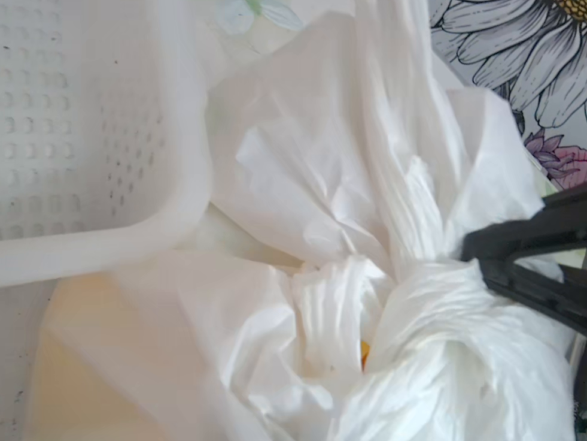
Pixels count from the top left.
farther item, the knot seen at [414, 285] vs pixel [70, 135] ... Pixel [70, 135]
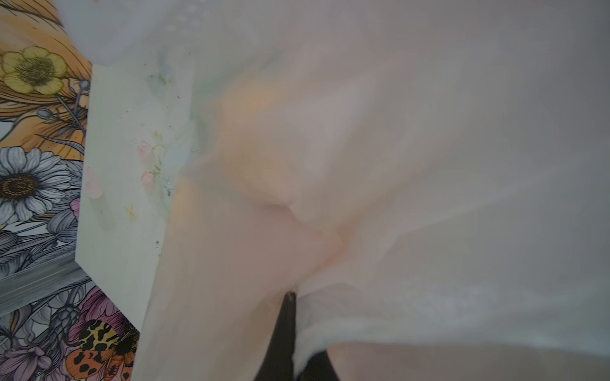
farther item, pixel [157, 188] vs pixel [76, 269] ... Pixel [76, 269]
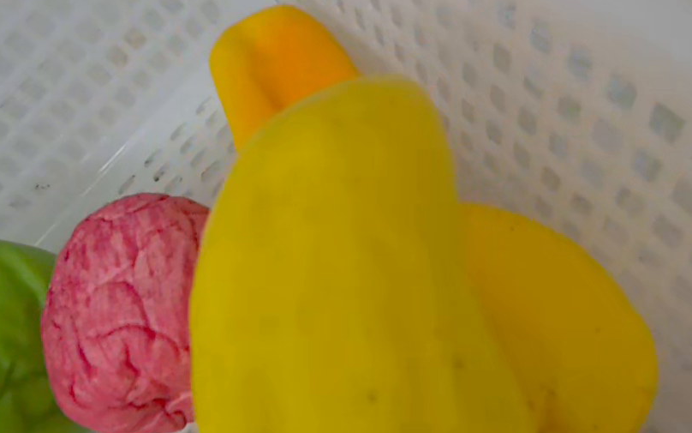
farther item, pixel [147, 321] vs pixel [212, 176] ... Pixel [212, 176]
